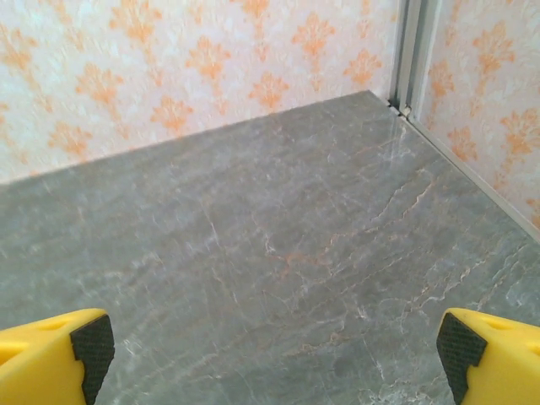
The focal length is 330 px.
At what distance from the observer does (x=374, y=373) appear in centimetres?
22.8

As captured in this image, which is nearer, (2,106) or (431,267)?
(431,267)

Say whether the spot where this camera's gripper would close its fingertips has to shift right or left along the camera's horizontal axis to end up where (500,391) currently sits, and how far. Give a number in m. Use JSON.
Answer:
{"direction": "right", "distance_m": 0.048}

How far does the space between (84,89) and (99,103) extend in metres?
0.023

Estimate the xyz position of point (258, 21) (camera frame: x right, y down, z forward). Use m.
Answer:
(-0.019, -0.224, 0.413)

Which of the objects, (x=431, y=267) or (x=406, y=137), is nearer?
(x=431, y=267)

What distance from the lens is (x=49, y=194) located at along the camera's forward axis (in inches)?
16.89

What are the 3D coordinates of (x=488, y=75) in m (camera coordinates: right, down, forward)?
(0.238, -0.137, 0.361)

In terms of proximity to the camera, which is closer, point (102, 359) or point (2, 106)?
point (102, 359)

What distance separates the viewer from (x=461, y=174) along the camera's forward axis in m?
0.355

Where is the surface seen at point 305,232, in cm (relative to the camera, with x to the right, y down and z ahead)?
(3.2, 3.2, 32.6)

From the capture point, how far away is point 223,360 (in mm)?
248

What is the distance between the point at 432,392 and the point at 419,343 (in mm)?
32

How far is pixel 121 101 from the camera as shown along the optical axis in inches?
17.19

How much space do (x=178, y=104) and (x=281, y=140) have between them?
15.3cm

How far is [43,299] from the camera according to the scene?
31.0 cm

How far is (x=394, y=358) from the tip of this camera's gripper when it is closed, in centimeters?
18.2

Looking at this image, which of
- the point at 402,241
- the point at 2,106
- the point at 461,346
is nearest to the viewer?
the point at 461,346

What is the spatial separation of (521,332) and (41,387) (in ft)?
0.341

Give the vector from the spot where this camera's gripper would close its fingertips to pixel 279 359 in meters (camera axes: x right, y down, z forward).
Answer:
(0.004, 0.083, 0.150)

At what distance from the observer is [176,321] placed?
276mm

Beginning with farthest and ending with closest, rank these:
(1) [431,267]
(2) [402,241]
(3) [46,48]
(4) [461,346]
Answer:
(3) [46,48] → (2) [402,241] → (1) [431,267] → (4) [461,346]

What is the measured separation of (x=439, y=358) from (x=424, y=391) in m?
0.026

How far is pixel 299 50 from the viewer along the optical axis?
44.9 centimetres

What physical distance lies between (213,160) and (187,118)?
8.9cm

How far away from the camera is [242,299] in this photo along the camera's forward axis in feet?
0.928

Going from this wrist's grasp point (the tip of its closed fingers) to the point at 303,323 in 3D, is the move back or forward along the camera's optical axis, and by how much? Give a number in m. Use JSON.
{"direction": "forward", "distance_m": 0.167}
